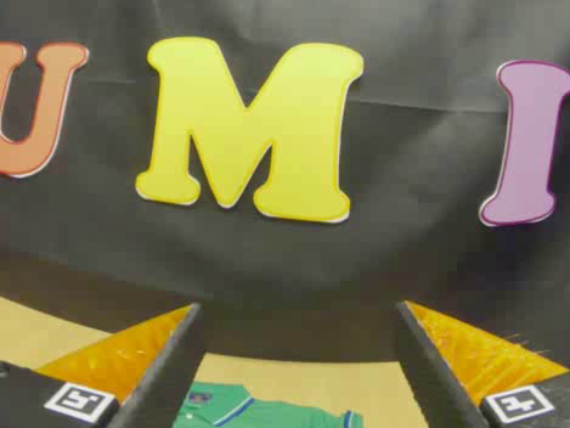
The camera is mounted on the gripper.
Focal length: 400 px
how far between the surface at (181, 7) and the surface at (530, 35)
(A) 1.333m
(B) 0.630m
B
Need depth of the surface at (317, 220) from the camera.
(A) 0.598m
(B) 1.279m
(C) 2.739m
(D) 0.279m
A
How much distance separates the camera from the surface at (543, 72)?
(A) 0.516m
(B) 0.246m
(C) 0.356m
A
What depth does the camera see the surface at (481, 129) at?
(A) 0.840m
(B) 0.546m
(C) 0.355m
B
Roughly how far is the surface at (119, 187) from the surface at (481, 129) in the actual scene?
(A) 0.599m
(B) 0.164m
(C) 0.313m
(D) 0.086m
A
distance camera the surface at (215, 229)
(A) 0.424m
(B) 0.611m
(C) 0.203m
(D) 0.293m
B
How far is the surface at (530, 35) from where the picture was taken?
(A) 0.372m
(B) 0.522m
B
